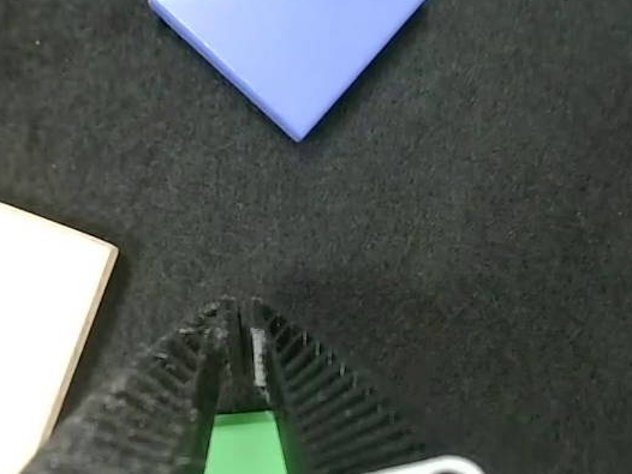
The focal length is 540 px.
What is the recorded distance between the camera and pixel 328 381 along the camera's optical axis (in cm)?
10.2

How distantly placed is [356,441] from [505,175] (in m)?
0.088

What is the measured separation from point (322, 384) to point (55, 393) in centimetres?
7.2

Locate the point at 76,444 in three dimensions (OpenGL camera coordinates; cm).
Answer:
(-3.8, -3.3, -8.4)

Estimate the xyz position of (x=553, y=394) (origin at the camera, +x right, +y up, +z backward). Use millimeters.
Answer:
(64, -43, -152)

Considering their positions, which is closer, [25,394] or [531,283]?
[25,394]

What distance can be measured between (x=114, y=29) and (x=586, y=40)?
0.121m

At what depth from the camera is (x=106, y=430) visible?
3.42 inches

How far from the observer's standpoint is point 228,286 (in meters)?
0.139

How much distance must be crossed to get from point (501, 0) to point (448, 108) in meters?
0.030

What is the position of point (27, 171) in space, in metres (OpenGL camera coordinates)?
(-0.071, 0.016, -0.130)

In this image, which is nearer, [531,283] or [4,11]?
[4,11]

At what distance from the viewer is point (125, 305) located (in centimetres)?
13.5

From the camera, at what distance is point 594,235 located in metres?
0.152

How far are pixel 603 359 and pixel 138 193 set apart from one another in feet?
0.432

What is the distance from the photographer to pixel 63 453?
0.269 feet

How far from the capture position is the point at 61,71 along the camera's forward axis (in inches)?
5.12

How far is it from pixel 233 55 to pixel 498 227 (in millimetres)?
81

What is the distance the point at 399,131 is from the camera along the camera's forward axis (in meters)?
0.143

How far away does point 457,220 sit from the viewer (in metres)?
0.146
